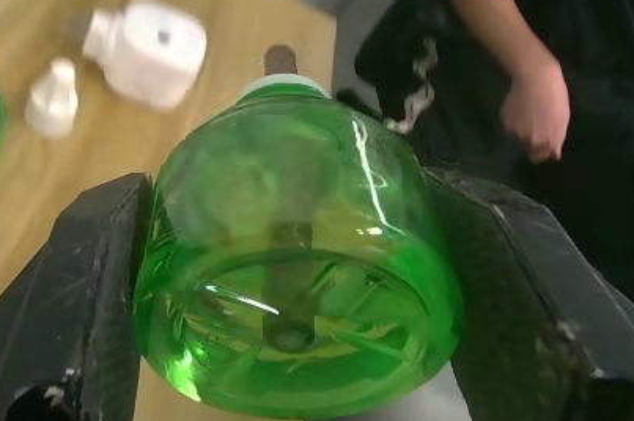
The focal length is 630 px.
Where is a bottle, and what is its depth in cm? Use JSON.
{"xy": [296, 292], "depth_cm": 7.8}
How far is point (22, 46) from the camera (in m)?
0.361
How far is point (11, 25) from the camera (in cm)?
36.9
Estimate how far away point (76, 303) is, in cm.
6.5
